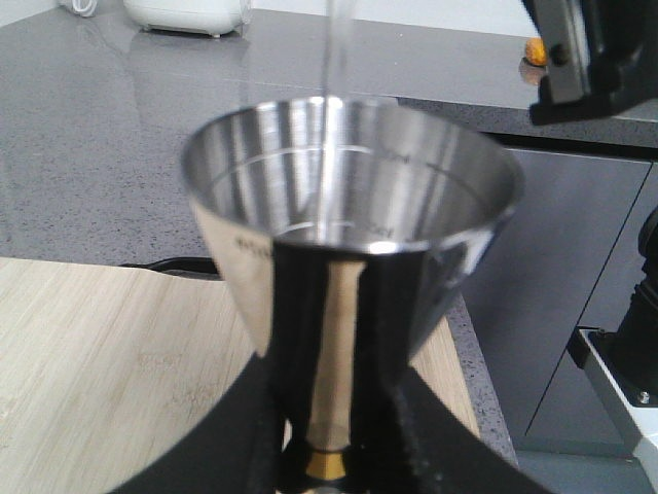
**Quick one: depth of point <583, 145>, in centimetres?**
About 78.9 centimetres.

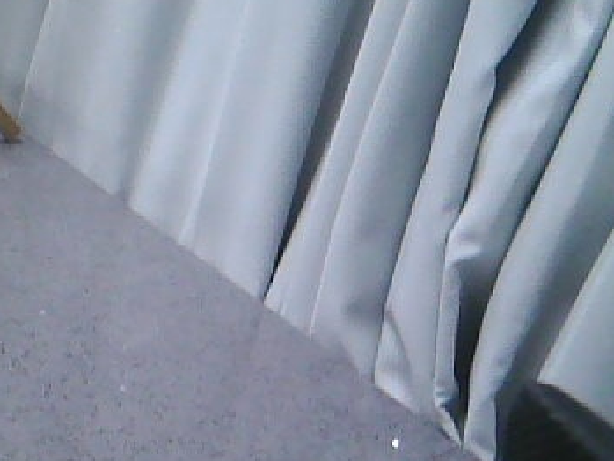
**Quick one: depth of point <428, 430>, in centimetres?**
About 65.0 centimetres.

